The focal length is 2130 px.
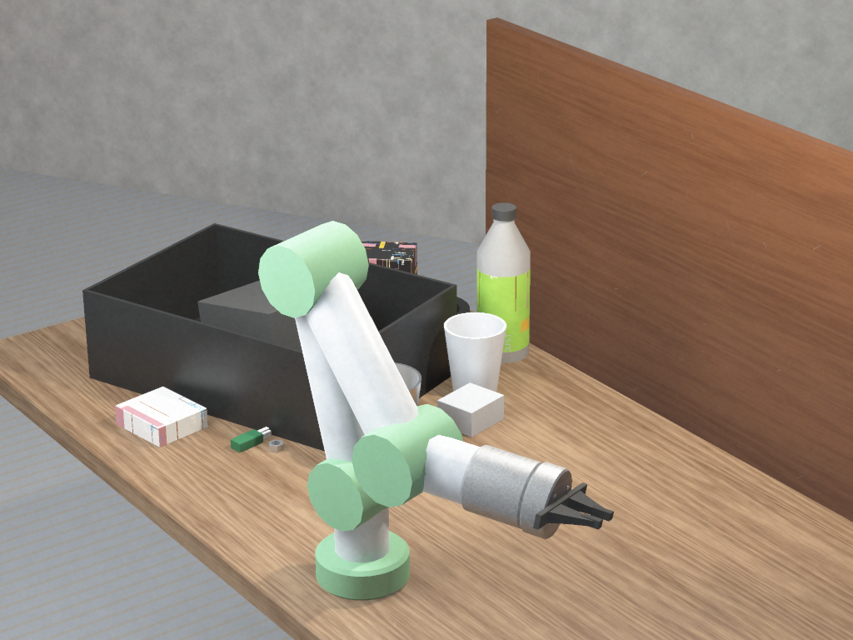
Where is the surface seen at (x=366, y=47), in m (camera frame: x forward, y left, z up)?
(5.141, 0.146, 0.657)

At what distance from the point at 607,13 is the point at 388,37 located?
22.22 inches

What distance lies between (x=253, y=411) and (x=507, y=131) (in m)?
0.770

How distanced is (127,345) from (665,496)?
2.271 ft

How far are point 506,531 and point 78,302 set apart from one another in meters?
2.775

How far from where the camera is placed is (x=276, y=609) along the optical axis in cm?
219.0

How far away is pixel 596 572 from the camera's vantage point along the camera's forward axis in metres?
2.232

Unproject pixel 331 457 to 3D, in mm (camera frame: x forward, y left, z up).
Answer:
(2154, 96, -140)

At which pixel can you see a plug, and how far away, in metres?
[250,439], 2.484 metres

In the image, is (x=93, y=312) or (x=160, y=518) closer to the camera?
(x=160, y=518)

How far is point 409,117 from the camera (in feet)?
16.953

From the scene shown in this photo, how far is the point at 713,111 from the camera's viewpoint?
2726 mm

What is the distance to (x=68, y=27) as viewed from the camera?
546.8 centimetres

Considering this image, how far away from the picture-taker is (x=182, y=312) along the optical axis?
2.788 m

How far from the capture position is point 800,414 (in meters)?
2.734

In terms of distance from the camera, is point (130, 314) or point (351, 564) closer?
point (351, 564)

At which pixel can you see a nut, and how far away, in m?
(276,446), 2.476 m

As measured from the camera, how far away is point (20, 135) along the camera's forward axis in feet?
18.593

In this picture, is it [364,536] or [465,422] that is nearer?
[364,536]
